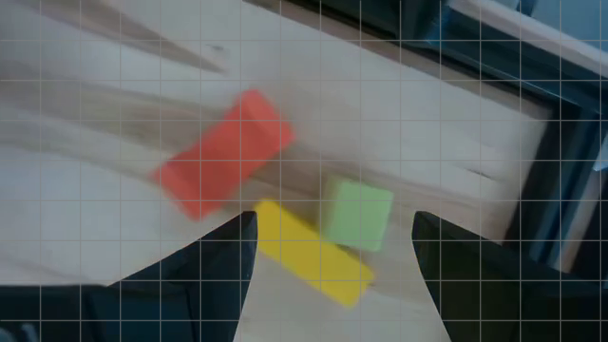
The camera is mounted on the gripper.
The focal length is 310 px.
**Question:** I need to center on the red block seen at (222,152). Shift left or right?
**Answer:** left

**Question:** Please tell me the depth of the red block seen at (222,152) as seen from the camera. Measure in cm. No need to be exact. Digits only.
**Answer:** 14

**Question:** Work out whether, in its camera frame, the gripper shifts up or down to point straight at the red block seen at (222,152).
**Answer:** up

